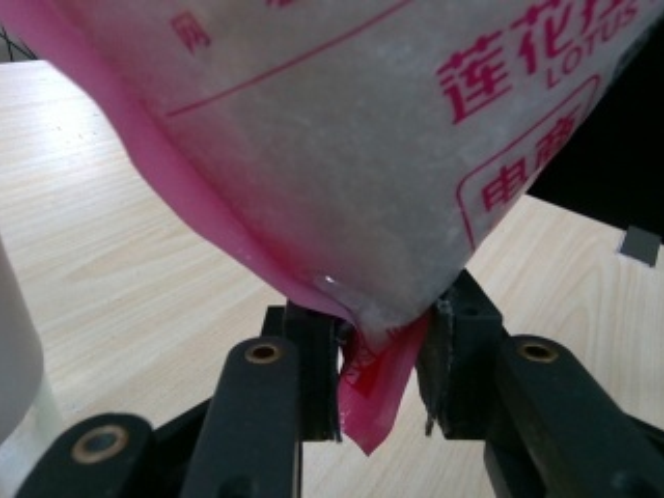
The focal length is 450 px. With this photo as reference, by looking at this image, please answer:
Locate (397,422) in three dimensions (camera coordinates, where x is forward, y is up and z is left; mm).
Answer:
(160, -62, -23)

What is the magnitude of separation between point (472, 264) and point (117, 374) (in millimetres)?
177

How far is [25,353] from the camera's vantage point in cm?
7.2

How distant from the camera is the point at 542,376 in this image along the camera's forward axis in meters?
0.064

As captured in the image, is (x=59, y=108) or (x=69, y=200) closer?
(x=69, y=200)

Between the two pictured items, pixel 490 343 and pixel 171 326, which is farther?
pixel 171 326

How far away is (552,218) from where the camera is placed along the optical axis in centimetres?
29.8

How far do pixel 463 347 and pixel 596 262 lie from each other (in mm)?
229

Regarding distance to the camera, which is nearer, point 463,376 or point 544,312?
point 463,376

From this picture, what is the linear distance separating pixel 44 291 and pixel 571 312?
24.4 centimetres

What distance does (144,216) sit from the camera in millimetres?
246

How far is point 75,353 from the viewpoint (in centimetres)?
16.7

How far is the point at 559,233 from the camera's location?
0.933ft

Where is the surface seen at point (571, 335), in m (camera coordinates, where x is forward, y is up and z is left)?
(0.207, -0.040, -0.111)

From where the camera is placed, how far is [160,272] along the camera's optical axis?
8.30 inches

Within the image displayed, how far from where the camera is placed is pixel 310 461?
14.4 centimetres
